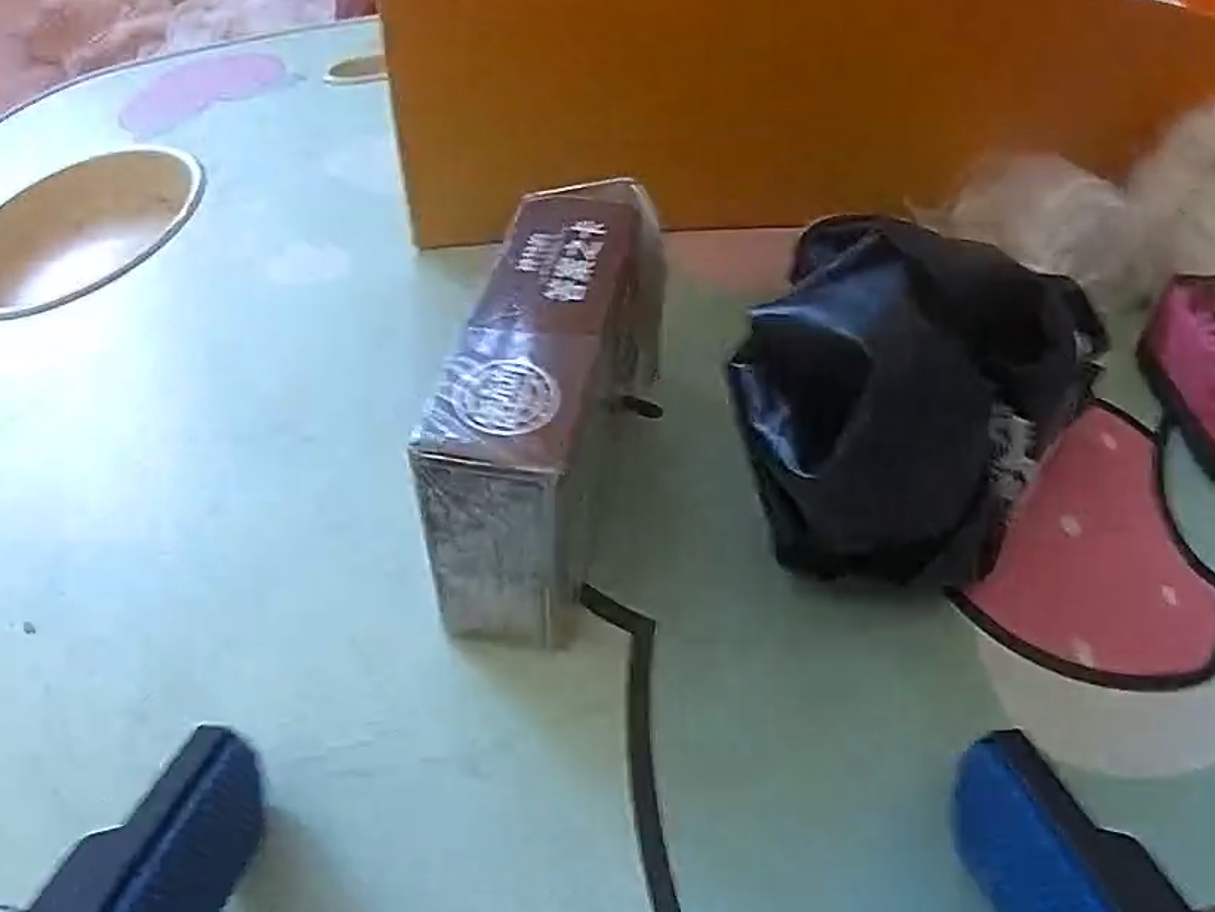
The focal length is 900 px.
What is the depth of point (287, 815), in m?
0.123
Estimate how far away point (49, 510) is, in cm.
15.2
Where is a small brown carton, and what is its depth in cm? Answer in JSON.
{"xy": [564, 323], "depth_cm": 12.6}
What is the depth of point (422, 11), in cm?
15.1
